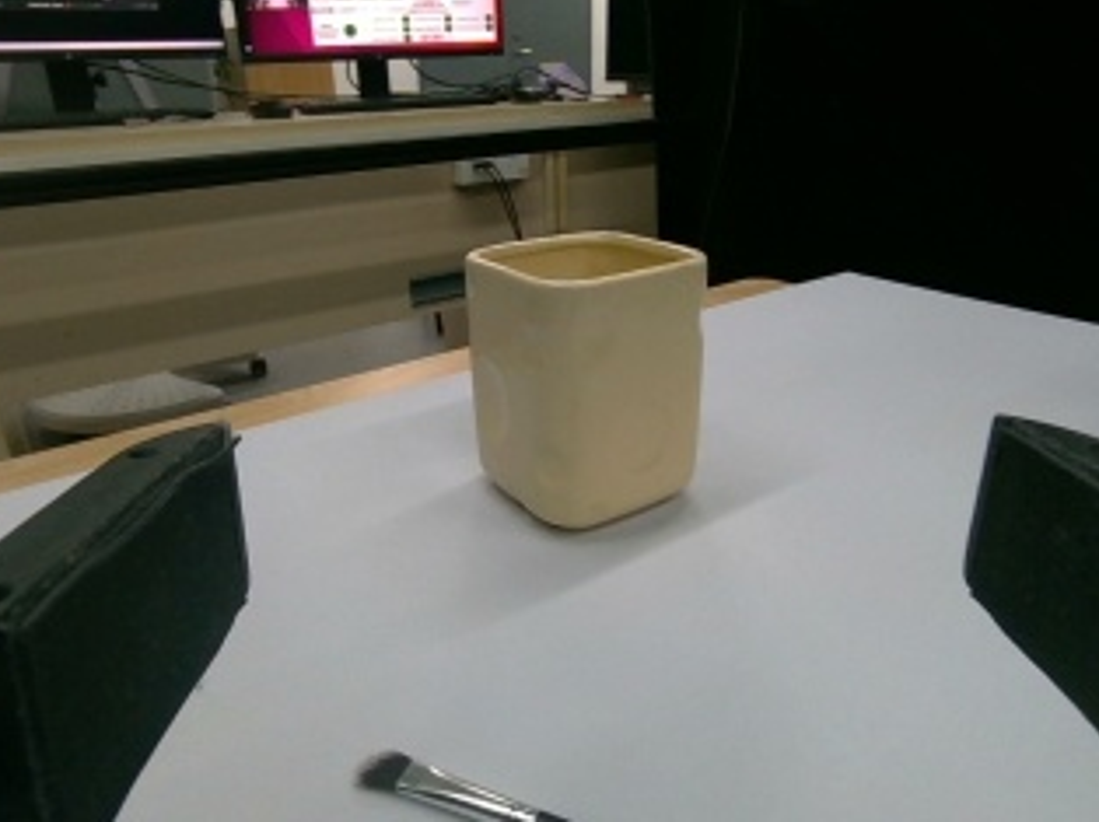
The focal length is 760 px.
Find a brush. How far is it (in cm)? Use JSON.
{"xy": [393, 774], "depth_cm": 21.1}
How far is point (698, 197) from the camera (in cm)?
154.2
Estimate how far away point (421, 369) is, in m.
0.563
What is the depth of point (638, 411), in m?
0.306
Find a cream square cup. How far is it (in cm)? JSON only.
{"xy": [582, 299], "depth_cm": 27.6}
